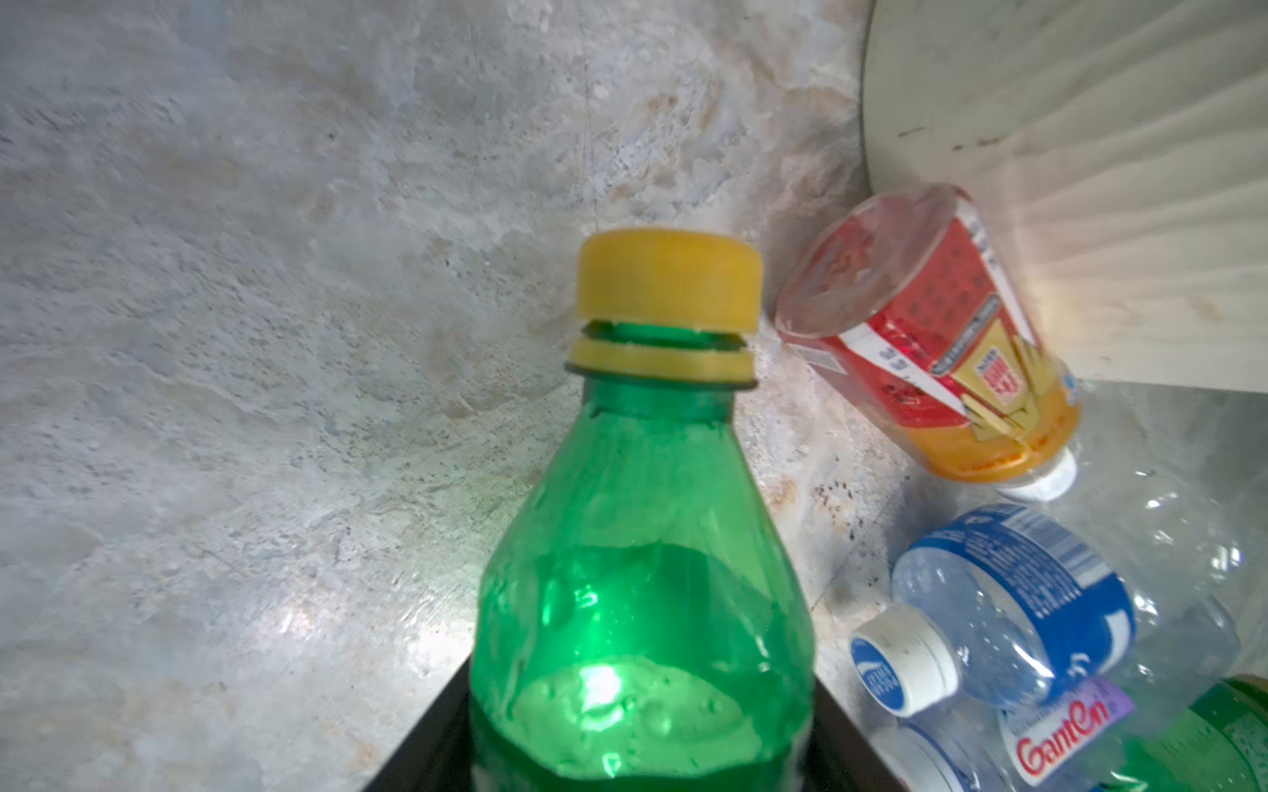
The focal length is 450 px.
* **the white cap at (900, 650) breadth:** 3.3 cm
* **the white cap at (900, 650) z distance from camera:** 16.0 cm
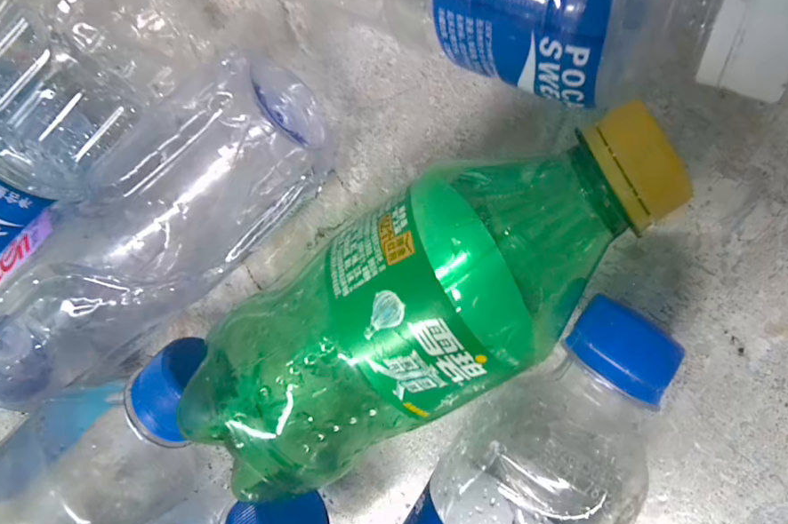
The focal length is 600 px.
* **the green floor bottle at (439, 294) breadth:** 5.4 cm
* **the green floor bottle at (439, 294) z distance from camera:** 14.9 cm
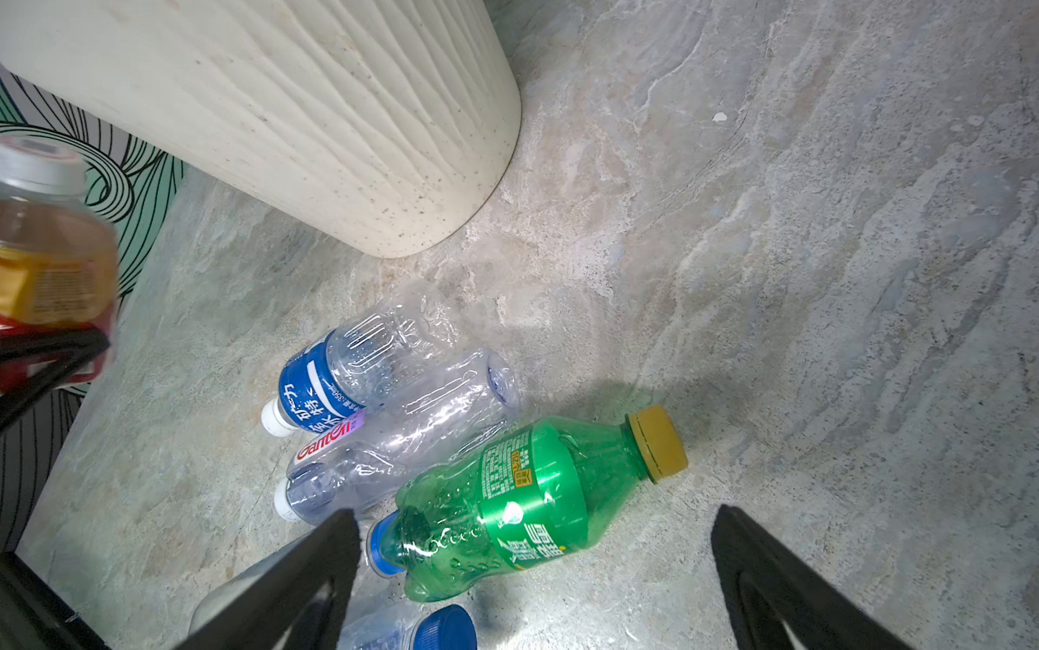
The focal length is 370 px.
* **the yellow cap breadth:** 1.8 cm
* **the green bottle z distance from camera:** 16.4 cm
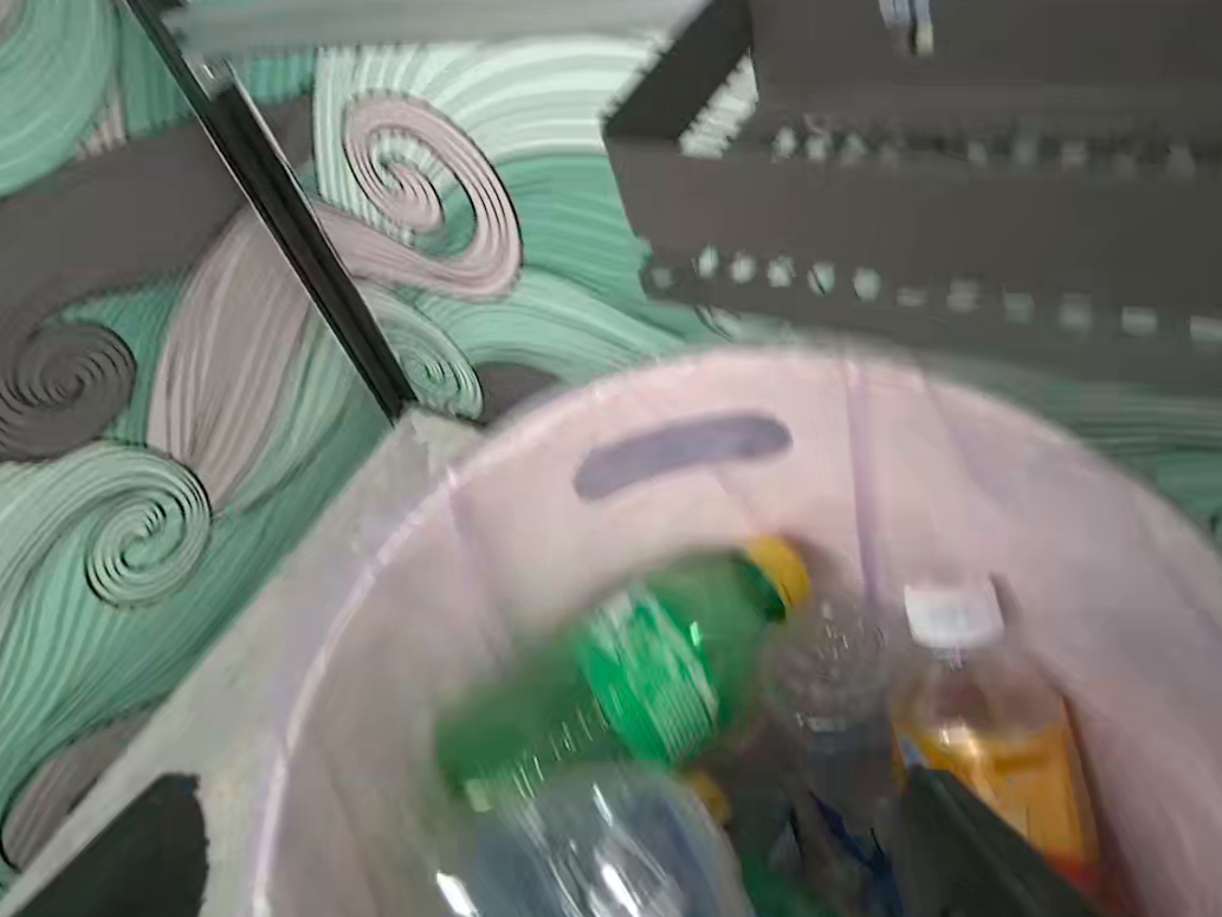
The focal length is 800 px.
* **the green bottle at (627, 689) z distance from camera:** 31.7 cm
